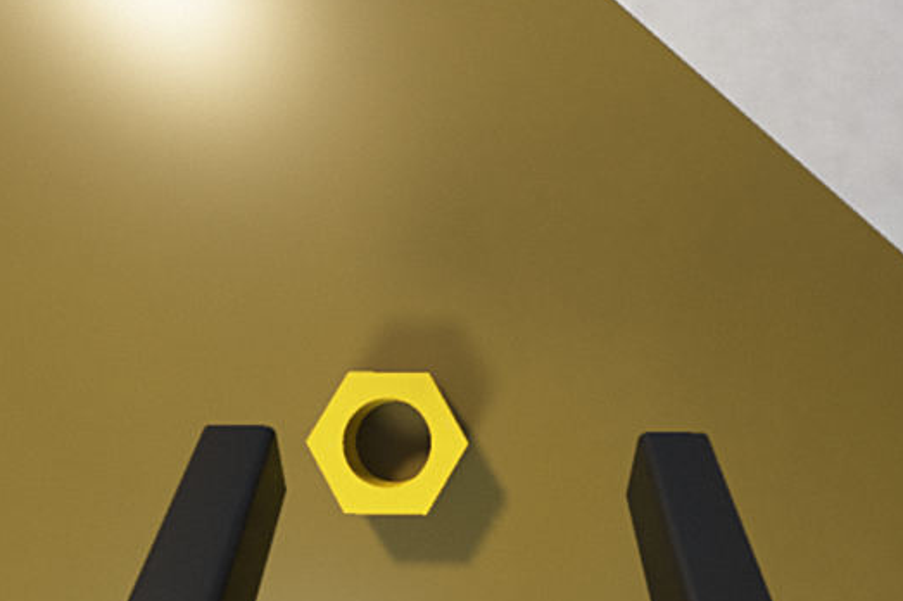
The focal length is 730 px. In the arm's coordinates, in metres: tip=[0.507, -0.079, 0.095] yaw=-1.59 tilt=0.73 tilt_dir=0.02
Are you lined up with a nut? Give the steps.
Nut: at (344, 453)
Going straight down, the gripper lands at: (467, 448)
Offset right in the image ≈ -0.034 m
Offset up in the image ≈ -0.002 m
Image right, in the arm's axes = (cos(yaw), sin(yaw)) = (cos(-1.59), sin(-1.59)) = (-0.019, -1.000)
Image up, in the arm's axes = (-sin(yaw), cos(yaw)) = (1.000, -0.019)
Move = offset right × image right + offset up × image up = -0.034 × (-0.019, -1.000) + (-0.002) × (1.000, -0.019) = (-0.001, 0.034) m
New position = tip + move = (0.507, -0.079) + (-0.001, 0.034) = (0.506, -0.045) m
Distance to move = √((-0.001)² + 0.034²) = 0.034 m
Lined up (within 0.02 m)? 0.034 ≥ 0.02, so no
